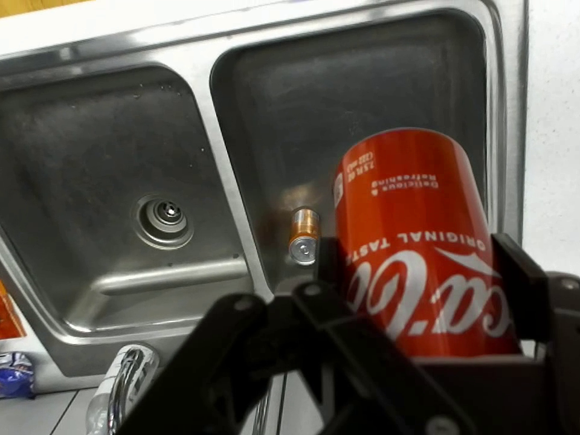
The spot at (46, 382) appears at a camera distance of 882 mm.
Comparing how far the spot at (72, 338) and the spot at (358, 240) are from the camera, the farther is the spot at (72, 338).
The depth of the spot at (422, 136) is 163 mm.
The real-world distance between the spot at (358, 240) and the spot at (72, 338) is approximately 830 mm.
From where the picture was taken, the spot at (253, 97) is about 699 mm away.
From the lens, the spot at (468, 123) is about 652 mm away.
